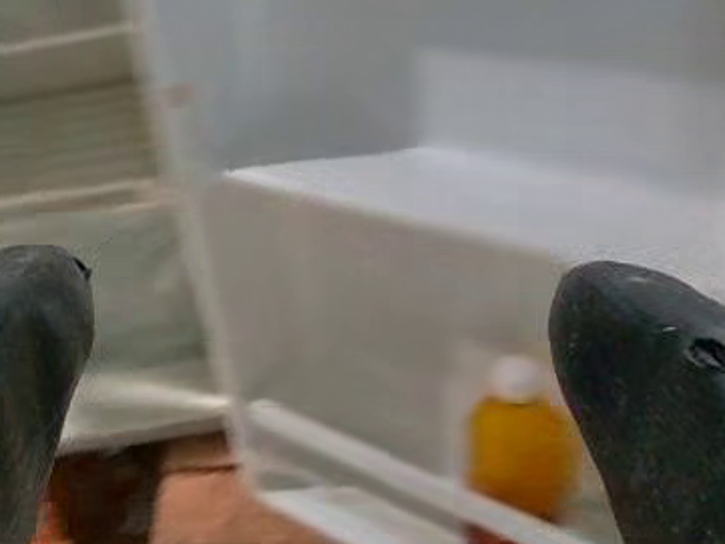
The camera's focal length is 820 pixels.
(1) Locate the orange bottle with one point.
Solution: column 517, row 456
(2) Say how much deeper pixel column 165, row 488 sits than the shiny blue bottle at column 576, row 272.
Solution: Not visible
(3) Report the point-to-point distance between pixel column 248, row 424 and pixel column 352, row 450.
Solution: 97 millimetres
